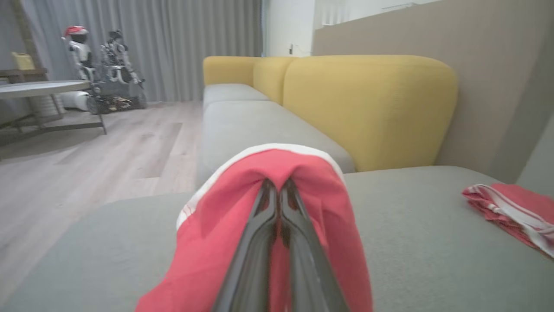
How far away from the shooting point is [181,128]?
2130mm

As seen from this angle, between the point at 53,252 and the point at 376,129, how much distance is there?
0.870 metres

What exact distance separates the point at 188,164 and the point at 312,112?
889 mm

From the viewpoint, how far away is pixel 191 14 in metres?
3.096

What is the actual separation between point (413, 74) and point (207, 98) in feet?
5.479

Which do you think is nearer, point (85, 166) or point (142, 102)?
point (85, 166)

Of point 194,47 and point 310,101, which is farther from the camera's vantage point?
point 194,47

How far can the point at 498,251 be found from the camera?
0.331 metres

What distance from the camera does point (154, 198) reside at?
46.4cm

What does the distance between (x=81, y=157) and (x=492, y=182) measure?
223.0 cm

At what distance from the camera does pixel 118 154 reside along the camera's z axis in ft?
5.050

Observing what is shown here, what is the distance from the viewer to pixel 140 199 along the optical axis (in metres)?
0.466

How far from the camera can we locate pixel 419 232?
0.363 metres

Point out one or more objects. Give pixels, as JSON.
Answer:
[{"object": "red garment", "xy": [320, 208]}]

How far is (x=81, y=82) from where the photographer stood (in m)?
1.699

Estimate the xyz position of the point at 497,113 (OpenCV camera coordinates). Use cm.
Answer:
(70.7, -16.5, 64.3)

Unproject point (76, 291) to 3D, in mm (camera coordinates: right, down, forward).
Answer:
(-266, 168, 263)
